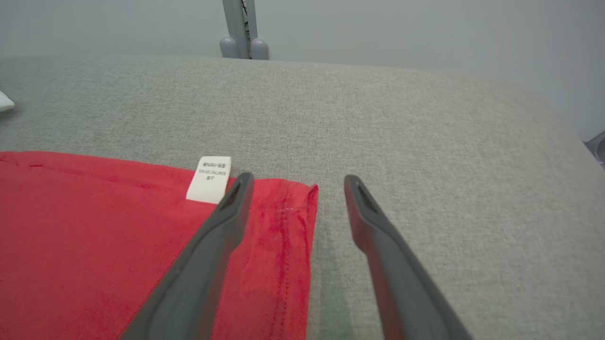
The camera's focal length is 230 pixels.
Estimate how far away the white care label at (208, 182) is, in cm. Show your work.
Actual span ≈ 3.2 cm
Endpoints: (203, 202), (215, 156)
Apparent span = √((215 − 203)² + (202 − 156)²) = 48 px
Depth = focal length × actual span ÷ apparent span = 230 × 3.2 ÷ 48 = 15.3 cm
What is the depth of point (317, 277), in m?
0.13
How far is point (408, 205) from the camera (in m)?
0.16
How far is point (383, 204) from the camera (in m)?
0.16
